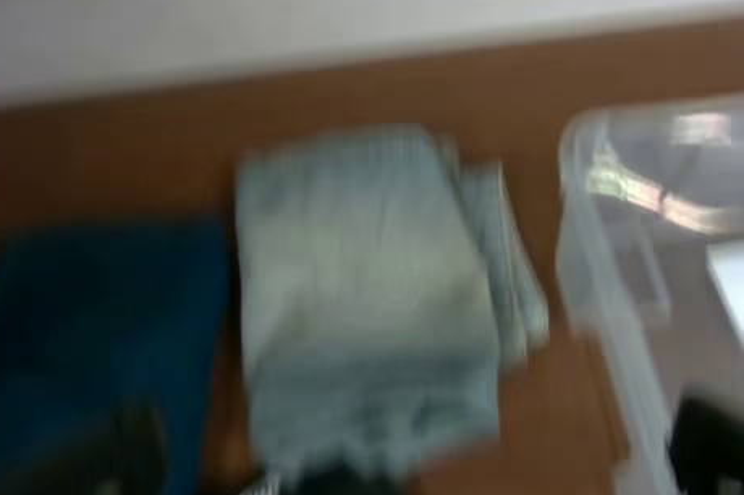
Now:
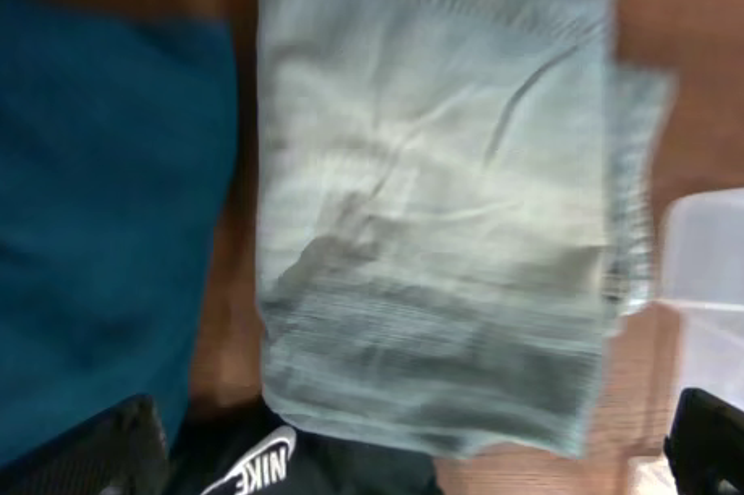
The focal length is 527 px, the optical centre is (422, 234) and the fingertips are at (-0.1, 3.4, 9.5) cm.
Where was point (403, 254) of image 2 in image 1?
[340, 313]
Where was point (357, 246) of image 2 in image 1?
[308, 317]
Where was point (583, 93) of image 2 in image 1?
[425, 185]
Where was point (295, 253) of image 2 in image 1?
[267, 331]
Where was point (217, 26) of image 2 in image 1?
[213, 212]
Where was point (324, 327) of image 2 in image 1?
[290, 376]
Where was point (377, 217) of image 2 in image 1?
[319, 293]
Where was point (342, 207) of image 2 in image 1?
[295, 293]
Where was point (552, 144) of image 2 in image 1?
[418, 218]
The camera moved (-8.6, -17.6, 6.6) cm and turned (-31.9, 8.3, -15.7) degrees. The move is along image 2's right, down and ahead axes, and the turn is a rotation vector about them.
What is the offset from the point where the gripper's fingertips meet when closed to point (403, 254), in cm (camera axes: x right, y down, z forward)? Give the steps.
Match in image 1: (340, 313)
Lens distortion: small
Without the rotation = (340, 313) rotated by (31.9, -8.3, 15.7) degrees = (270, -35)
Disparity in y = -35 − 254 = -289 px
Pixels from centre = -35 − 234 = -269 px
Depth = (focal length × move down − pixels from centre × move ahead) ÷ disparity = (527 × (-17.6) − (-269) × 6.6) ÷ (-289) = (-9275.2 − (-1775.4)) ÷ (-289) = -7499.8 ÷ (-289) = 26.0 cm
Right of the camera = (x − centre x) × depth ÷ focal length = (403 − 422) × 26.0 ÷ 527 = -0.9 cm
Down from the camera = (y − centre y) × depth ÷ focal length = (254 − 234) × 26.0 ÷ 527 = 1.0 cm
From the fingertips = (right, down, depth) − fingertips = (-0.9, 1.0, 26.0) − (-0.1, 3.4, 9.5) = (-0.8, -2.4, 16.5) cm
Would closing now pinch that exact spot? no
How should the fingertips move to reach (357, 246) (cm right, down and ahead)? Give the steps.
Match in image 1: (308, 317)
Lens distortion: small
Without the rotation = (308, 317) rotated by (31.9, -8.3, 15.7) degrees = (232, -42)
Disparity in y = -42 − 246 = -288 px
Pixels from centre = -42 − 234 = -276 px
Depth = (focal length × move down − pixels from centre × move ahead) ÷ disparity = (527 × (-17.6) − (-276) × 6.6) ÷ (-288) = (-9275.2 − (-1821.6)) ÷ (-288) = -7453.6 ÷ (-288) = 25.9 cm
Right of the camera = (x − centre x) × depth ÷ focal length = (357 − 422) × 25.9 ÷ 527 = -3.2 cm
Down from the camera = (y − centre y) × depth ÷ focal length = (246 − 234) × 25.9 ÷ 527 = 0.6 cm
From the fingertips = (right, down, depth) − fingertips = (-3.2, 0.6, 25.9) − (-0.1, 3.4, 9.5) = (-3.1, -2.8, 16.4) cm
Would closing now pinch that exact spot? no
